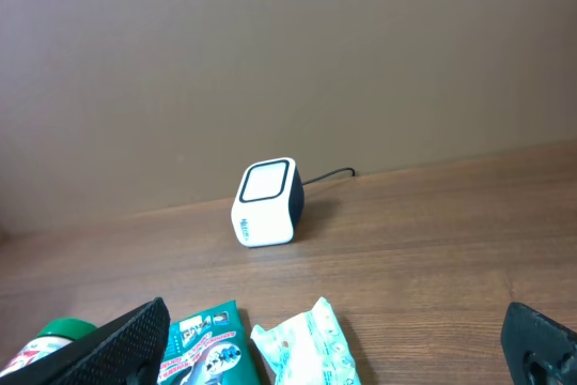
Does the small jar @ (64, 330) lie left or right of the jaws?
left
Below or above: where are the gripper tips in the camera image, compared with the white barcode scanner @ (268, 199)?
below
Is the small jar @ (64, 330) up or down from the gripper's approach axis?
down
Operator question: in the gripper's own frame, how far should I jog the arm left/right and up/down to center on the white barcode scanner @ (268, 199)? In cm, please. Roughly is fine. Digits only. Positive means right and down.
(-10, 14)
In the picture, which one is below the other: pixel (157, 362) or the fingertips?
pixel (157, 362)
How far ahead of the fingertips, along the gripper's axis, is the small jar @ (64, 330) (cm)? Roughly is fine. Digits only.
18
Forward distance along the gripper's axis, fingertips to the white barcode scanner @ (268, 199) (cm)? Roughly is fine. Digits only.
37
